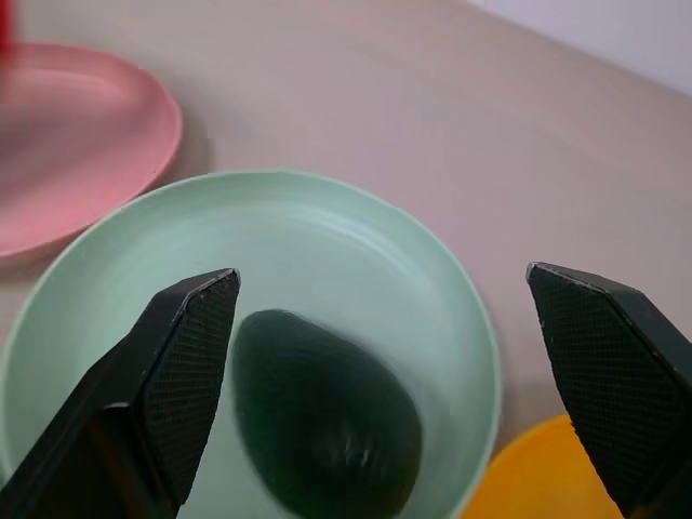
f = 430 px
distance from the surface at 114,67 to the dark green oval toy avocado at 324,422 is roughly 0.28 metres
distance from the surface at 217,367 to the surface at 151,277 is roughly 0.14 metres
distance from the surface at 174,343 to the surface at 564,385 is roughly 0.08 metres
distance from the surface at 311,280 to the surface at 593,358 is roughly 0.16 metres
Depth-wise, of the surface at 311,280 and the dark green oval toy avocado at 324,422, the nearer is the dark green oval toy avocado at 324,422.
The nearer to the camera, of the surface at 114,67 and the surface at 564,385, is the surface at 564,385.
